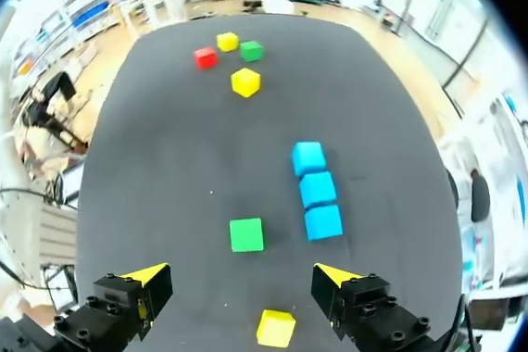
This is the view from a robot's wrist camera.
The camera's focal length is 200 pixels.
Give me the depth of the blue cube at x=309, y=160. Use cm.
It's roughly 20.7 cm from the lens.
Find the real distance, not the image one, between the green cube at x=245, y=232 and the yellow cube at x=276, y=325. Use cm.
They're about 9.8 cm apart.
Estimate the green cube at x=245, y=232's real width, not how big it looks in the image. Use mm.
Around 30 mm, I'd say.
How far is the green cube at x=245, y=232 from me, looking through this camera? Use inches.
Roughly 7.2 in from the viewpoint.
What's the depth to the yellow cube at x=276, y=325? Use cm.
Estimated at 15.7 cm.
